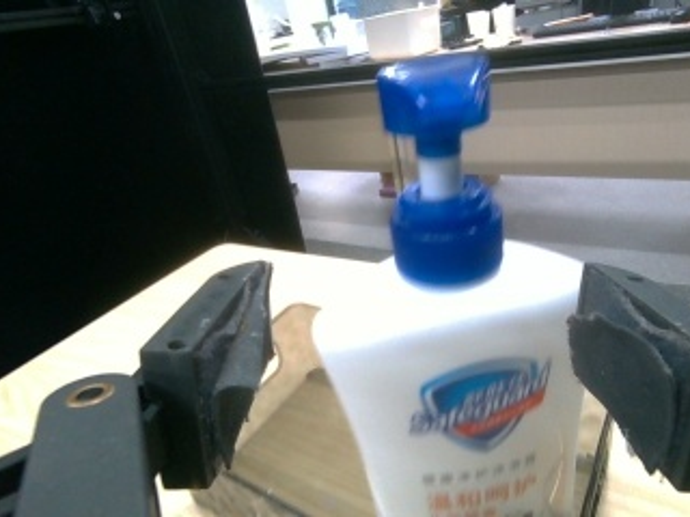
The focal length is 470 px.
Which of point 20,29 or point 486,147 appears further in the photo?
point 486,147

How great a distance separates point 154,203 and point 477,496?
1501mm

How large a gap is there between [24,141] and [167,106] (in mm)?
412

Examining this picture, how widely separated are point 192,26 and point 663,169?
144.2cm

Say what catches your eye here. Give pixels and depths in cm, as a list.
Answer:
- tray (279, 425): 39.3 cm
- bottle (456, 388): 15.4 cm

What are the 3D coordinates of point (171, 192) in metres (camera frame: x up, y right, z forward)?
(0.212, -0.555, 1.548)

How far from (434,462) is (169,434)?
0.124 metres

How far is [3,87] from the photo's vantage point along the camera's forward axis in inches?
45.66

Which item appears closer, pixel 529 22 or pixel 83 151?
pixel 83 151

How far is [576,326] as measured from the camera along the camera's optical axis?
0.322 ft

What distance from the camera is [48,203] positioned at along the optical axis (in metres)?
1.273

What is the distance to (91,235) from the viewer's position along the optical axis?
137.6cm

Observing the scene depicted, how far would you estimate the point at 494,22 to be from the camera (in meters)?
1.745

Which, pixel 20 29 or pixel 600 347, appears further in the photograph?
pixel 20 29

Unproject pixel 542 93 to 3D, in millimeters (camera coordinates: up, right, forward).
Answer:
(506, 606, 1392)

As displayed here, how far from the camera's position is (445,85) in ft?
0.399

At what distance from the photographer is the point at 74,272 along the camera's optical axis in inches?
53.29

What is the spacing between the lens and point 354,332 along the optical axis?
0.505ft
